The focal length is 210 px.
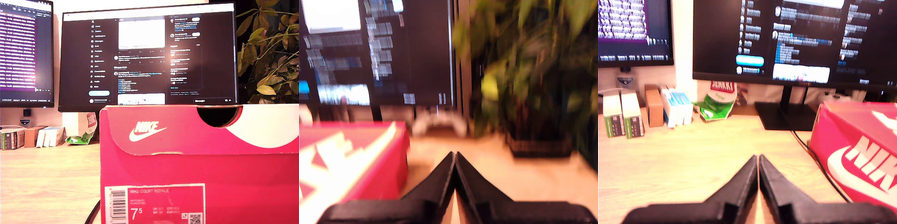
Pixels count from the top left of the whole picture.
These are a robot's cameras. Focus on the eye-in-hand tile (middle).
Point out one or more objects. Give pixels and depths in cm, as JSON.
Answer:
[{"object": "plant pot", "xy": [540, 142], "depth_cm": 44.2}, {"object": "white game controller", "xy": [439, 118], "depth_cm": 60.6}]

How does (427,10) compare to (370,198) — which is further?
(427,10)

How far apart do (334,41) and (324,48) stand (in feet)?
0.115

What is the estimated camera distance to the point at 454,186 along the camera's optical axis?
11.5cm

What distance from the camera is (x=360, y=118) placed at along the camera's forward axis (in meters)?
0.708

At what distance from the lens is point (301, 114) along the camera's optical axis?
0.668 metres

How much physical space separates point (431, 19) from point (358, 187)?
0.337 metres

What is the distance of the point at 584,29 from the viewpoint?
0.358m

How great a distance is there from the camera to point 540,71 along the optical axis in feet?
1.266

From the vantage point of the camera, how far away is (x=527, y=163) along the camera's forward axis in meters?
0.446

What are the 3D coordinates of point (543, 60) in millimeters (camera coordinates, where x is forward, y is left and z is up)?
(383, -166, 93)

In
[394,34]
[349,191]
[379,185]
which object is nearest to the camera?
[349,191]

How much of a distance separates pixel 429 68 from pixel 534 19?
226 millimetres

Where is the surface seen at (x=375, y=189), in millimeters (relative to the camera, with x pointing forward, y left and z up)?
(283, 101, -103)

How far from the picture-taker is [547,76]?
1.279 ft

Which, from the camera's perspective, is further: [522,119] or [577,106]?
[522,119]

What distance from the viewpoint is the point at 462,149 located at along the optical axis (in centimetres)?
51.6

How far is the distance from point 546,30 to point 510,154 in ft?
0.868
